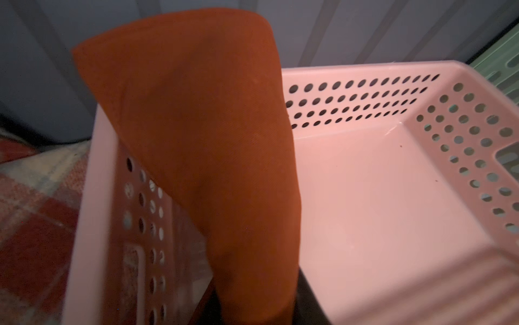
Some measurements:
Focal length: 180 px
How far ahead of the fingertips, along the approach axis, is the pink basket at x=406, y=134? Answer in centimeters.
15.4 cm
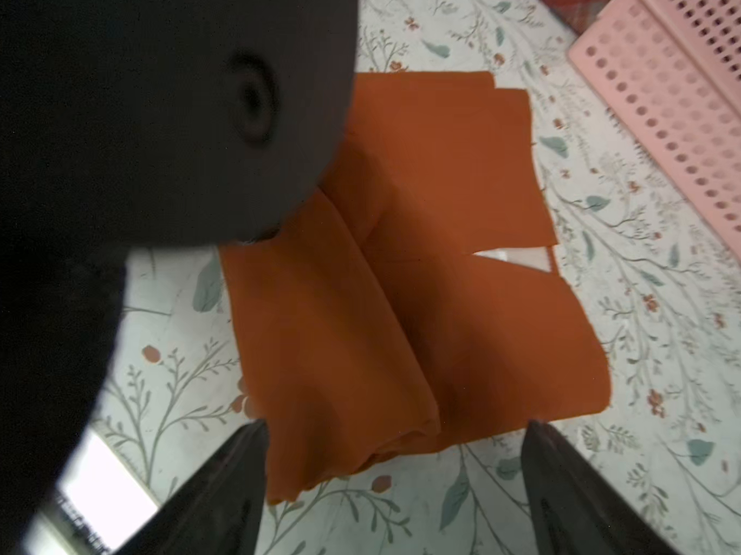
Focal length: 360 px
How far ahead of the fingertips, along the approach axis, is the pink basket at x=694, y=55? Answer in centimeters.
27.9 cm
